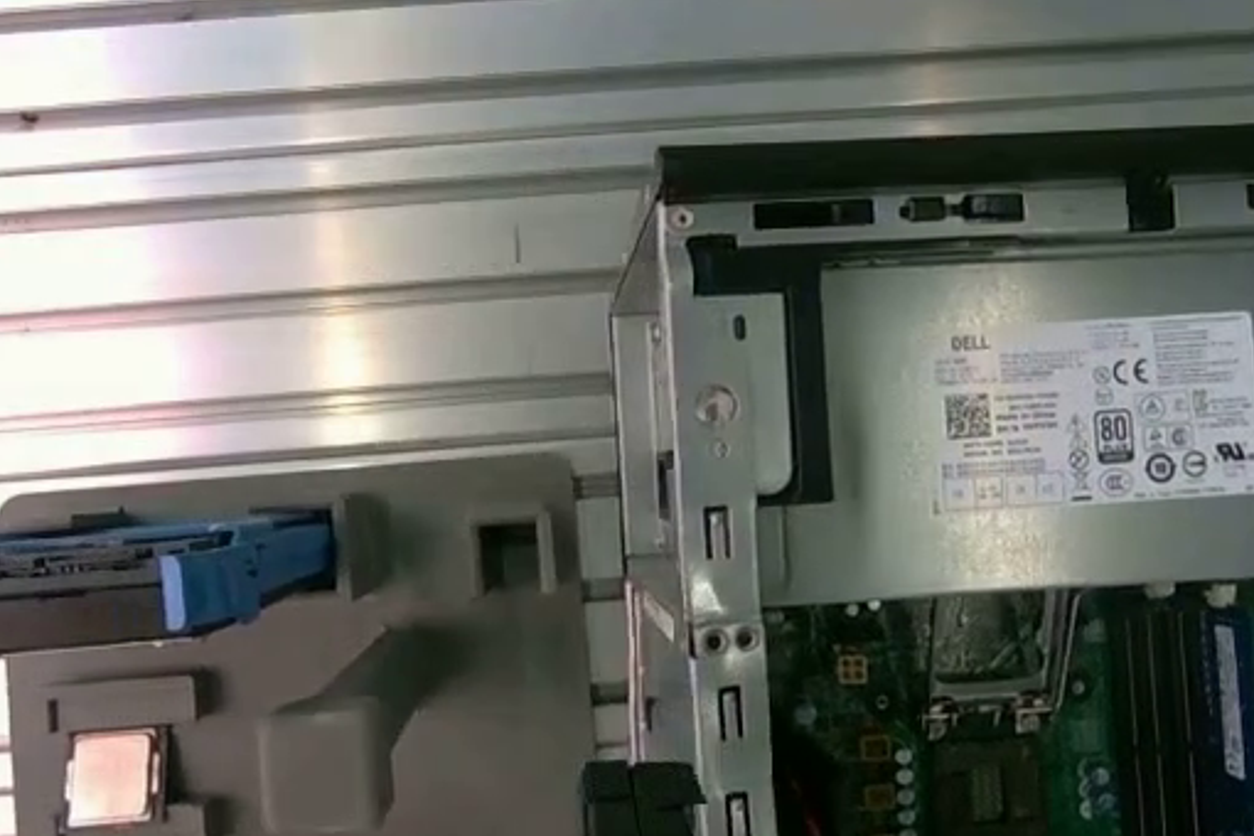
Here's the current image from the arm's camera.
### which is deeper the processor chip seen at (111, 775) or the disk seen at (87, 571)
the processor chip

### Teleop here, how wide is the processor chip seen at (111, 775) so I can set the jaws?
35 millimeters

